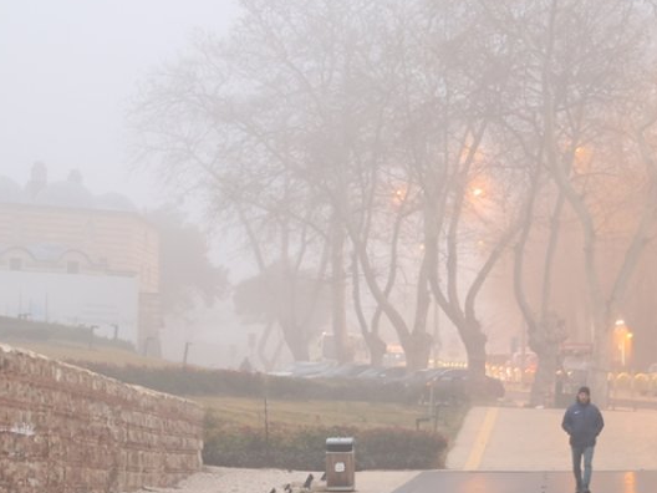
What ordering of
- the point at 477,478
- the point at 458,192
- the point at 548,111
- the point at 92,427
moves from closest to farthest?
1. the point at 92,427
2. the point at 477,478
3. the point at 548,111
4. the point at 458,192

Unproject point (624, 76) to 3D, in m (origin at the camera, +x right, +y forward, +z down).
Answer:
(9.32, 53.96, -5.38)

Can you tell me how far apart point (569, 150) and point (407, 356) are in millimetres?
15767

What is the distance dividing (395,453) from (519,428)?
31.6 ft

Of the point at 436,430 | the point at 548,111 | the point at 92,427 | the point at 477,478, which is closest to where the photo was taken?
the point at 92,427

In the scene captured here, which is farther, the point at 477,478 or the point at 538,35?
the point at 538,35

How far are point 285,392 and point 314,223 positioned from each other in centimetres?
1848

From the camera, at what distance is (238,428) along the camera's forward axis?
39.3 metres

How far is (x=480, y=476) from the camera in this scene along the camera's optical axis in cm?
3506

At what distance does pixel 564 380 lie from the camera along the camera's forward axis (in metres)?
59.1

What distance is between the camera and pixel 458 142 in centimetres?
7092

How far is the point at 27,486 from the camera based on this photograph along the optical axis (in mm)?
23035

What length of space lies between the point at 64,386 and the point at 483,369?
4120 centimetres

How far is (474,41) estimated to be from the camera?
55008 mm

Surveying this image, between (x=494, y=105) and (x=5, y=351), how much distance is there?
113ft

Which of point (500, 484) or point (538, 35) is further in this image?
point (538, 35)

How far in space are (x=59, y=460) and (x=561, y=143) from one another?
38675 millimetres

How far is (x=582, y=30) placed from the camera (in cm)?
5435

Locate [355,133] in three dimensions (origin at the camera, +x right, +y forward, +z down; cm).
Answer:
(102, 6561, -427)

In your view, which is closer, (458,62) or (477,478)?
(477,478)

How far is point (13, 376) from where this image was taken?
74.3 ft

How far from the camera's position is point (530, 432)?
4612 centimetres

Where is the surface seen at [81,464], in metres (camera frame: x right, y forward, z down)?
(-3.66, 26.13, 3.25)
